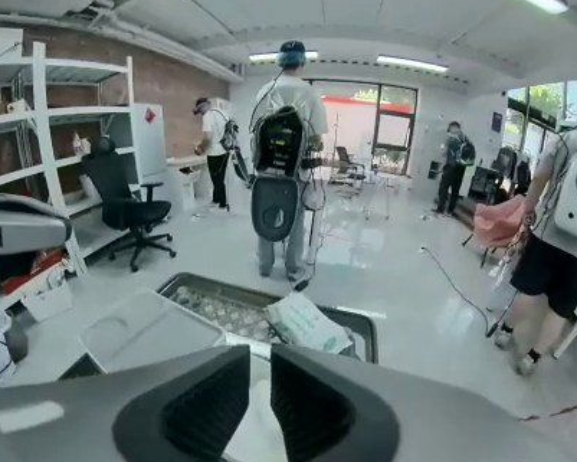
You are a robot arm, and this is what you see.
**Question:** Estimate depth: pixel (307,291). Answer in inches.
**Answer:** 65.8 inches

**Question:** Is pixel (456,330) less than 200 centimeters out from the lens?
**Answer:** Yes

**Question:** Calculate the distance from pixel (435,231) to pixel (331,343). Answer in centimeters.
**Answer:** 334.5 centimeters

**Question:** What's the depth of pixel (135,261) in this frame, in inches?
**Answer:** 68.7 inches

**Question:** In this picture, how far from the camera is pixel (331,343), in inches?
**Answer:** 16.3 inches

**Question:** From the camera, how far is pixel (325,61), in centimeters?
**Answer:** 389.9 centimeters

